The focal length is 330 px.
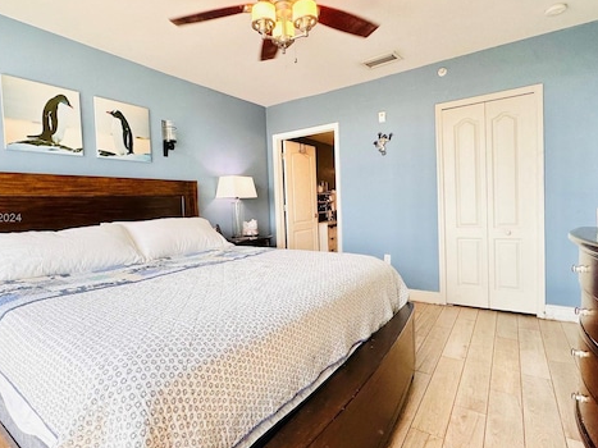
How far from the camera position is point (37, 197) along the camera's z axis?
2.25 metres

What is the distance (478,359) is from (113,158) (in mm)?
3311

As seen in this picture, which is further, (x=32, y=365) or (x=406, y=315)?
(x=406, y=315)

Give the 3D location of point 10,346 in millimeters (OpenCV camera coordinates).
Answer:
(-993, 420, 1051)

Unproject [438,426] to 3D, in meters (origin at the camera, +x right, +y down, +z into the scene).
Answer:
(0.69, 1.03, 1.78)

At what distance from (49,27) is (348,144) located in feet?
10.3

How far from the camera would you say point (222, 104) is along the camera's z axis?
3.96 m

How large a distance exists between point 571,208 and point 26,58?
458 centimetres

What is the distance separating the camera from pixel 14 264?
172 centimetres

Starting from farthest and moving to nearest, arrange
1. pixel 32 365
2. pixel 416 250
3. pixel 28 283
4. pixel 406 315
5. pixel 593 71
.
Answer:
pixel 416 250 > pixel 593 71 > pixel 406 315 > pixel 28 283 > pixel 32 365

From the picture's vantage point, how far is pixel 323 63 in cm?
333

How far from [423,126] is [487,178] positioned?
0.84 metres

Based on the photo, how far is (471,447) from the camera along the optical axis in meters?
1.64

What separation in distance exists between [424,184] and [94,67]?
3408 mm

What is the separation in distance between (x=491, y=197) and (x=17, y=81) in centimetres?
415

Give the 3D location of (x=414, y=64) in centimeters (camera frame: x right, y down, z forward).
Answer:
(118, -168, 358)

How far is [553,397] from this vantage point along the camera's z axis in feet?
6.70

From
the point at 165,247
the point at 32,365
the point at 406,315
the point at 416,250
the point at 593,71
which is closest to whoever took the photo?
the point at 32,365

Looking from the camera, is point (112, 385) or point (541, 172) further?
point (541, 172)

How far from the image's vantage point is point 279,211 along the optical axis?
476cm

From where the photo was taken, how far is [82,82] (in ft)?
8.45

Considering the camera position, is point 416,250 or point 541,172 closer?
point 541,172

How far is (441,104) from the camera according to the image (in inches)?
141
